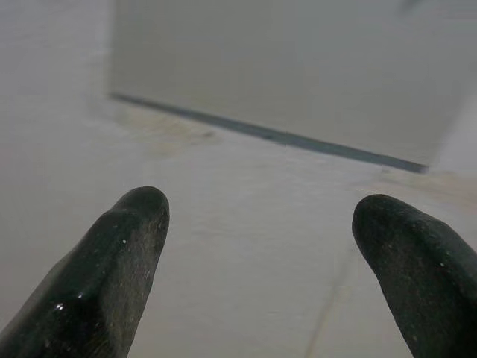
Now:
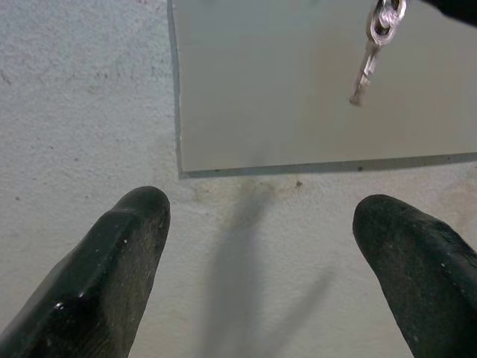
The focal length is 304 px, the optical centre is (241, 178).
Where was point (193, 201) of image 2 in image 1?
[118, 122]
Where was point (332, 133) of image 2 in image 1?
[244, 96]
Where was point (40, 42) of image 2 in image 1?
out of view
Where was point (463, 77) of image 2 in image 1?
[379, 77]
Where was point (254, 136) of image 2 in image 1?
[174, 79]
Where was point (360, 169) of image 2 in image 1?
[268, 138]
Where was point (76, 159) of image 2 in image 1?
[29, 57]
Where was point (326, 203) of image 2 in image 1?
[233, 160]
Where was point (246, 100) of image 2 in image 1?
[170, 44]
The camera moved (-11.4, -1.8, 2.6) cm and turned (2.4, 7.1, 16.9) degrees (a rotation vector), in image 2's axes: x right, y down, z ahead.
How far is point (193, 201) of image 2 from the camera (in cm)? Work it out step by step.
In image 1: (118, 122)
Lens distortion: small
Corrected for the turn = (118, 122) rotated by (-2.4, -7.1, -16.9) degrees = (63, 178)
Parallax in x = 63 - 193 = -130 px
Pixels from centre = 63 - 241 = -178 px
Depth = (focal length * move right - pixels from centre * move ahead) / parallax = (304 * (-11.4) - (-178) * 2.6) / (-130) = (-3465.6 - (-462.8)) / (-130) = -3002.8 / (-130) = 23.1 cm
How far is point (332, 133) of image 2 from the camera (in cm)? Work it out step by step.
In image 1: (244, 96)
Lens distortion: small
Corrected for the turn = (244, 96) rotated by (-2.4, -7.1, -16.9) degrees = (185, 117)
Parallax in x = 185 - 332 = -147 px
Pixels from centre = 185 - 241 = -56 px
Depth = (focal length * move right - pixels from centre * move ahead) / parallax = (304 * (-11.4) - (-56) * 2.6) / (-147) = (-3465.6 - (-145.6)) / (-147) = -3320 / (-147) = 22.6 cm
